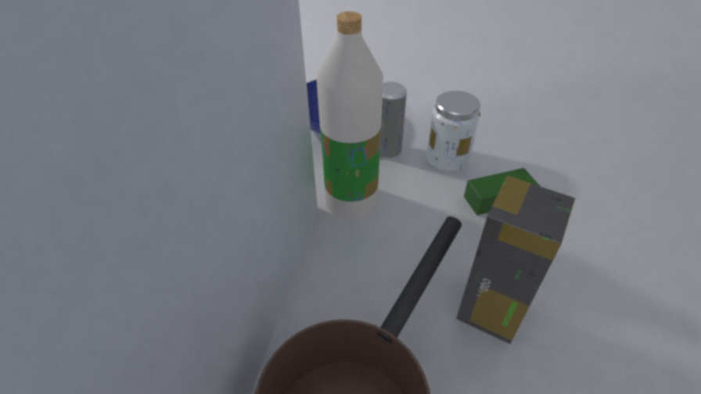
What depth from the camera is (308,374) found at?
0.531 meters

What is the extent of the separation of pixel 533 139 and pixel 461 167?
0.186m

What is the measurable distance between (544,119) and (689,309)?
44.5cm

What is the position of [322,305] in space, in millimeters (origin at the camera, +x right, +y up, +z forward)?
(-38, -148, 603)

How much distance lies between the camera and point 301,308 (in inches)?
23.62

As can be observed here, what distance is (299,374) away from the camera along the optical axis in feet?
1.708

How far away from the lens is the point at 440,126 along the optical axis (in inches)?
28.96

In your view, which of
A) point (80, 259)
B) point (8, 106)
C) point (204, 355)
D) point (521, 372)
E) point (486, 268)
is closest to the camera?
point (8, 106)

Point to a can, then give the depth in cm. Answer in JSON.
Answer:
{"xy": [392, 119], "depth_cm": 75.8}

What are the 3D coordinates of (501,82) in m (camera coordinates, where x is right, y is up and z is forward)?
(0.347, 0.263, 1.013)

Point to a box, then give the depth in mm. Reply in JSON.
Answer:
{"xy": [513, 256], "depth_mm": 461}

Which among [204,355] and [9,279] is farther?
[204,355]

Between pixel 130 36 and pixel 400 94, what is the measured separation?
1.786ft

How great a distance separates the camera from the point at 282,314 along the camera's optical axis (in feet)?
1.947

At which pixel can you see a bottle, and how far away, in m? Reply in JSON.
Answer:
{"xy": [350, 121], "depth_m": 0.582}

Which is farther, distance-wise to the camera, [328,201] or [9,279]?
[328,201]

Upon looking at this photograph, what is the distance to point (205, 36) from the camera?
1.014 feet

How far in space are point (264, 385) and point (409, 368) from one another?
151mm

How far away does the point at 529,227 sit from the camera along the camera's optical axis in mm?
432

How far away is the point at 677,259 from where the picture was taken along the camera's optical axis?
2.138ft

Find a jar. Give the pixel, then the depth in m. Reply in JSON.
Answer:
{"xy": [453, 130], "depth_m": 0.726}
